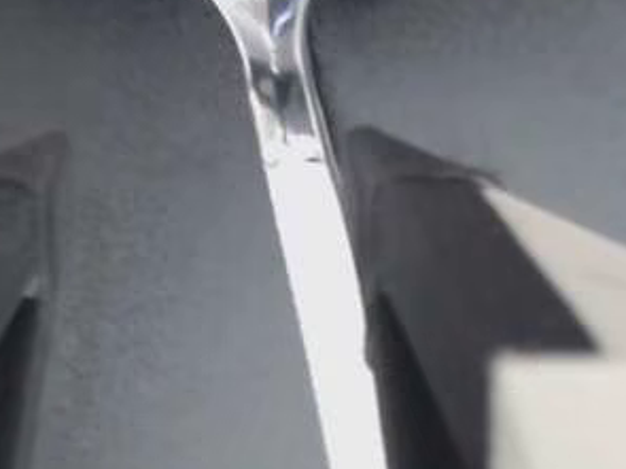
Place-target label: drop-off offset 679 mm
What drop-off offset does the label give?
679 mm
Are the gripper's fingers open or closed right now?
Open
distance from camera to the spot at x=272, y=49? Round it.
The camera is separated from the spot at x=272, y=49 by 7 inches.
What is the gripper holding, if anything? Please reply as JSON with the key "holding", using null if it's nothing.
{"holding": null}
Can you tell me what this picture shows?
A close-up view of a shiny metal object with a long, bright handle-like part lying on a plain grey surface, with dark gripper fingers at the sides.
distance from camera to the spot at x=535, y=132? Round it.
From the viewpoint of this photo, the spot at x=535, y=132 is 8 inches away.
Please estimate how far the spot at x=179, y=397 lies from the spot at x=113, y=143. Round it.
The spot at x=179, y=397 and the spot at x=113, y=143 sit about 2 inches from each other.
